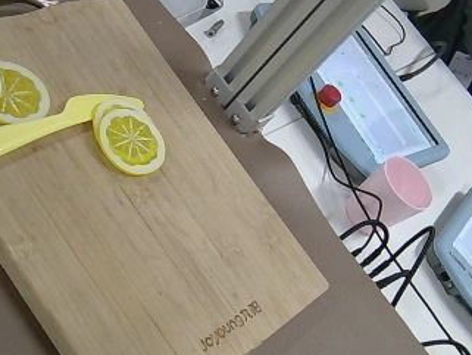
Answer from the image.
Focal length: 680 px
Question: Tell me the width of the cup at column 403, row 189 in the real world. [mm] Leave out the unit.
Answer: 64

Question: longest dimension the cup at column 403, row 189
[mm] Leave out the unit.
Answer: 102

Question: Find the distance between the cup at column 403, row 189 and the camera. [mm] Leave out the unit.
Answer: 792

